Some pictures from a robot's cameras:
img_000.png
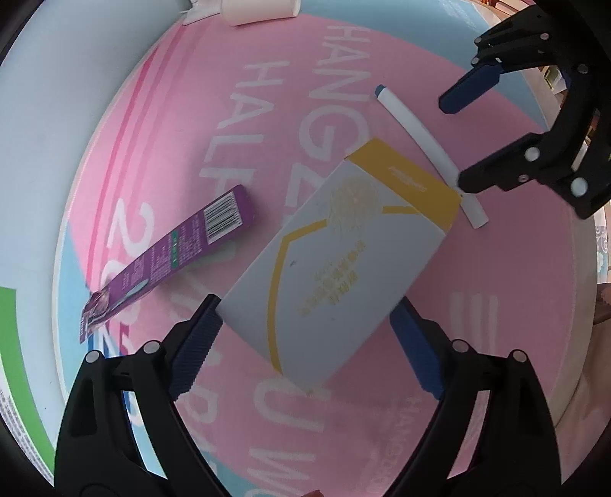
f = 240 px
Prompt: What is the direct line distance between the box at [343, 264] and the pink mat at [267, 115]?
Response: 132 mm

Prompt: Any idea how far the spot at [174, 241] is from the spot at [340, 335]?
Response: 125 mm

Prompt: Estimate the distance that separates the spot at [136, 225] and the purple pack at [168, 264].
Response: 68 mm

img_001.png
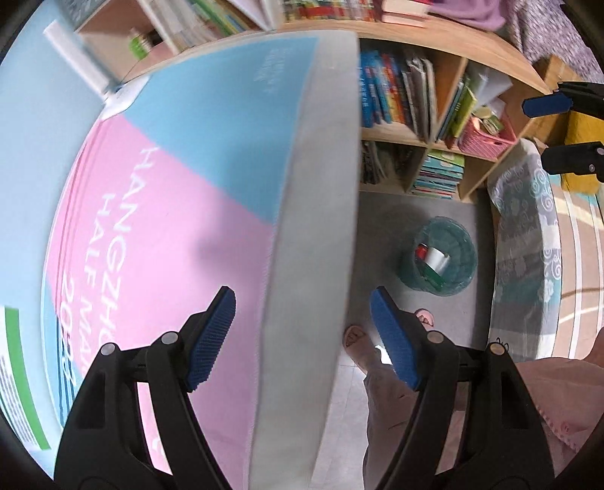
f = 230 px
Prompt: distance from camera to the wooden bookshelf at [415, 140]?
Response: 624 mm

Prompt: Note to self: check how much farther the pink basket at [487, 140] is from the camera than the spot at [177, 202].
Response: 253 mm

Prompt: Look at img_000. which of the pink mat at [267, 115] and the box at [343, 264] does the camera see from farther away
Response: the pink mat

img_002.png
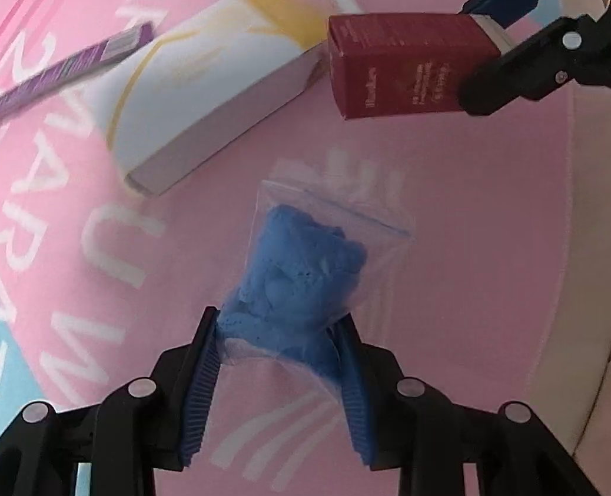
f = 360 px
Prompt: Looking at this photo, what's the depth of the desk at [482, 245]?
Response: 169 mm

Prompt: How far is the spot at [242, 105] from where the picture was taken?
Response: 154 mm

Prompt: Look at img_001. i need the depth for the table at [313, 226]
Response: 204 mm

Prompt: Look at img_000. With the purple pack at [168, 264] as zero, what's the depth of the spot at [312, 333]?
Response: -44 mm

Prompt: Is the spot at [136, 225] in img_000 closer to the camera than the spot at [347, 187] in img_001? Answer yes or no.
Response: yes

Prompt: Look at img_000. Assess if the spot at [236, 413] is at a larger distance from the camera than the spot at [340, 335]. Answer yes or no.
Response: yes

